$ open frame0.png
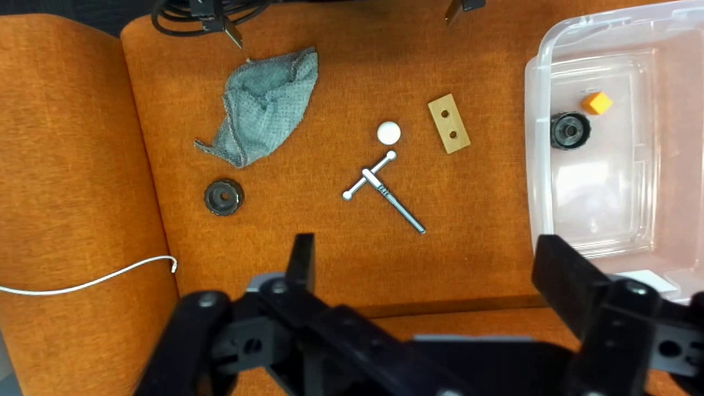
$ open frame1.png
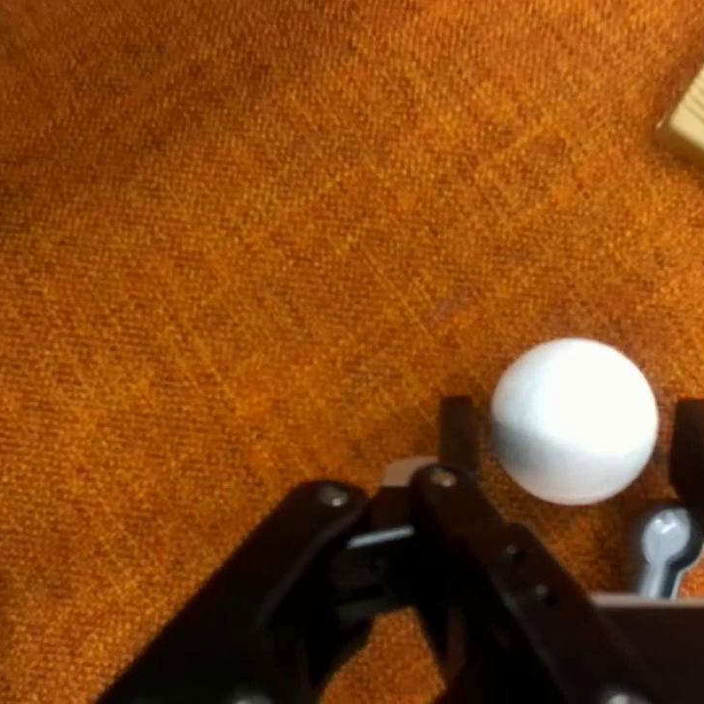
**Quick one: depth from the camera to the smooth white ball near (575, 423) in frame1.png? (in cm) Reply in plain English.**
Relative to the camera, the smooth white ball near (575, 423) in frame1.png sits at a depth of 15.3 cm.

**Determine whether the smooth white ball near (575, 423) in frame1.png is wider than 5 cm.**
No.

